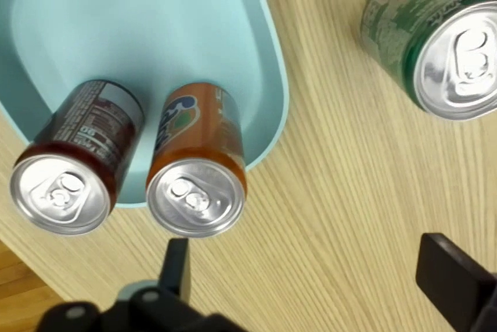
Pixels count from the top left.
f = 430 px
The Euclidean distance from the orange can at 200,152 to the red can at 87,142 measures 6.2cm.
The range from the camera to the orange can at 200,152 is 21.9cm.
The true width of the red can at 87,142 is 5.3cm.
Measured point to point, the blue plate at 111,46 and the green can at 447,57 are 20.2cm apart.
